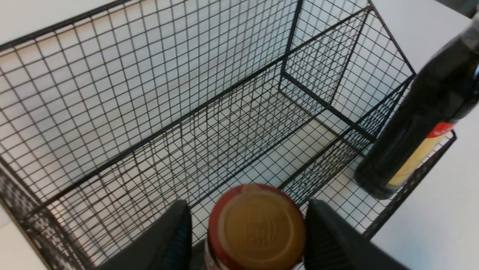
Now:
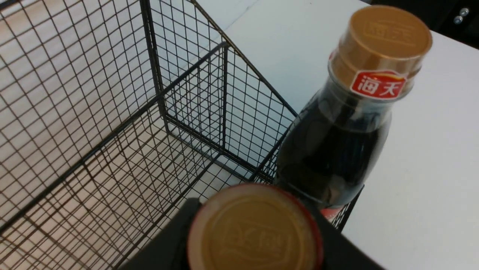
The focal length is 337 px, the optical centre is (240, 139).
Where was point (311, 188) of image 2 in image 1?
[439, 102]
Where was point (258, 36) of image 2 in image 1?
hidden
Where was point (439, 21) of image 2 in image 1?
out of view
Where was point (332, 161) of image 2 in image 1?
[463, 79]
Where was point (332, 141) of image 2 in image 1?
[467, 64]
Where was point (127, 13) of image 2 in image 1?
out of view
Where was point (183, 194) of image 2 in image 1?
[288, 137]
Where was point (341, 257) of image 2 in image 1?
on the gripper
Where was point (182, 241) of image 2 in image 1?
on the gripper
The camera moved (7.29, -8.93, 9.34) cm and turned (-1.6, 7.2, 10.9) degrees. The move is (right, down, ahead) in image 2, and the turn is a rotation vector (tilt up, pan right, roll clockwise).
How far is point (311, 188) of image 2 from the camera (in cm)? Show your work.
Match in image 1: (439, 102)
Lens distortion: small
With the camera's turn undone = (439, 102) rotated by (1.6, -7.2, -10.9) degrees = (376, 64)
Parallax in y = 64 − 188 = -124 px
Pixels from centre = 64 − 139 = -75 px
Depth = (focal length × move down − pixels from centre × move ahead) ÷ parallax = (337 × (-8.93) − (-75) × 9.34) ÷ (-124) = (-3009.41 − (-700.5)) ÷ (-124) = -2308.91 ÷ (-124) = 18.6 cm
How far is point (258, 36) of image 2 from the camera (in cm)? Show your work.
Match in image 1: hidden, so can't triangulate
Depth ≈ 58.3 cm
